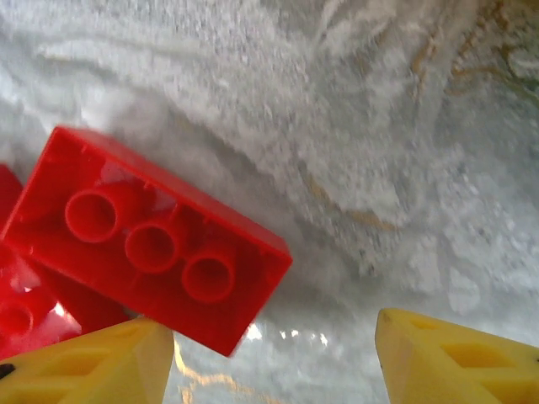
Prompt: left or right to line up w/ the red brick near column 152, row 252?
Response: It's left for the red brick near column 152, row 252.

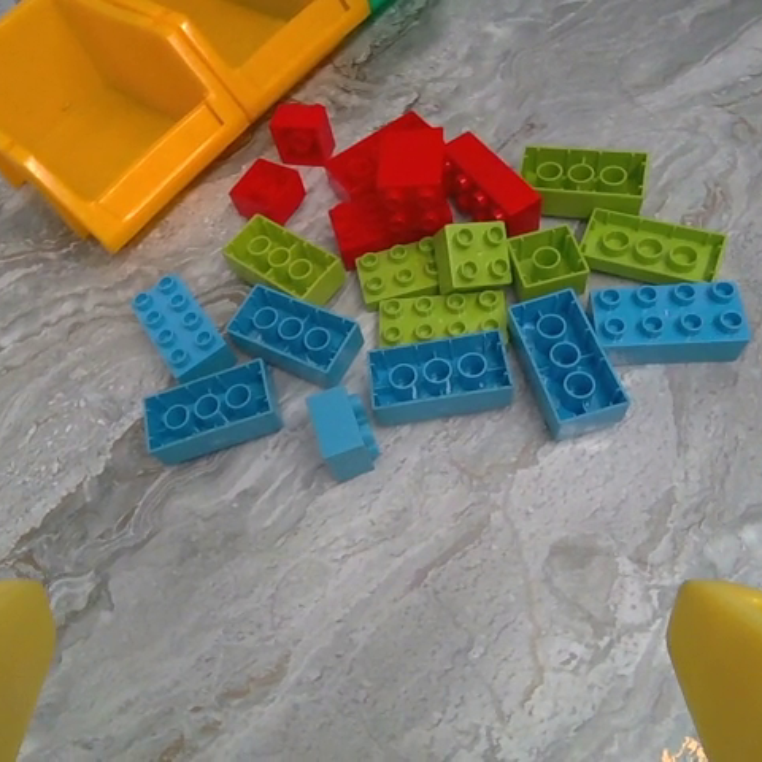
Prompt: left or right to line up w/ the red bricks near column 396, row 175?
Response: It's right for the red bricks near column 396, row 175.

